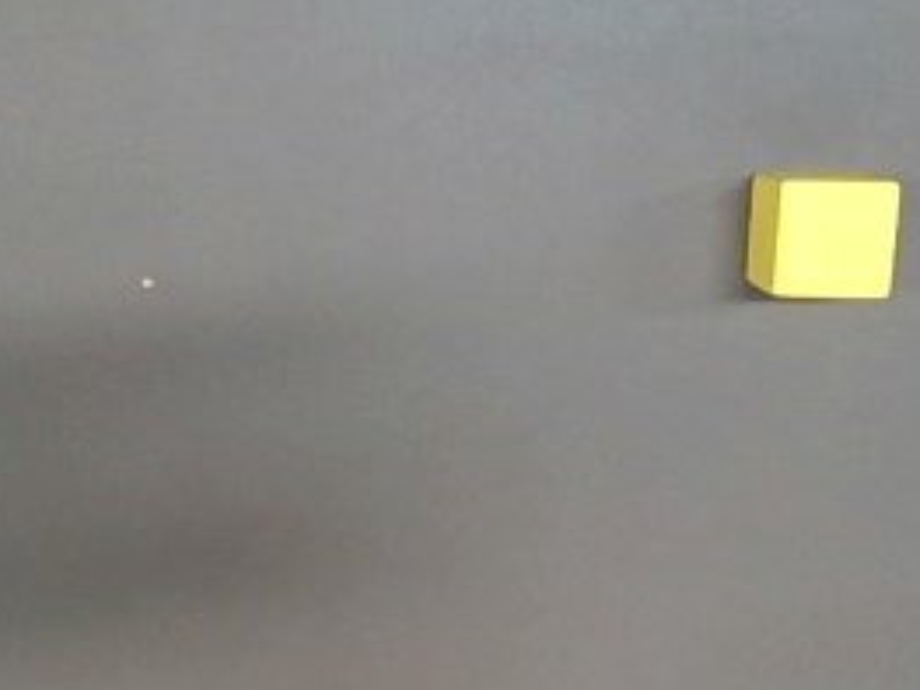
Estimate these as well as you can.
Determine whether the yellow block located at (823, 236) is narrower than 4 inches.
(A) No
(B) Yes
B
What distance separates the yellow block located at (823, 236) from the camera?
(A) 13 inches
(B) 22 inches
B
